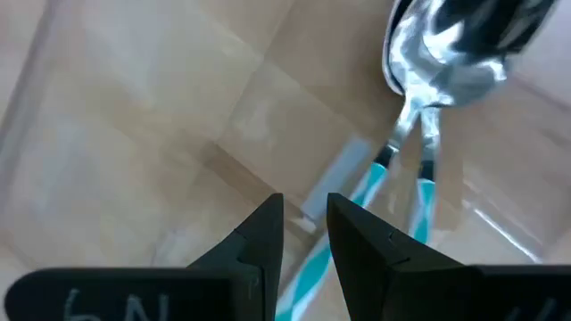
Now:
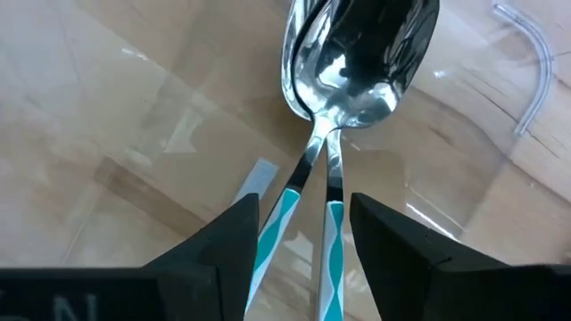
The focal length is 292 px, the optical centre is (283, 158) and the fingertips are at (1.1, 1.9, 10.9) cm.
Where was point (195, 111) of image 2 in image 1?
[281, 95]
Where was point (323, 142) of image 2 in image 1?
[415, 119]
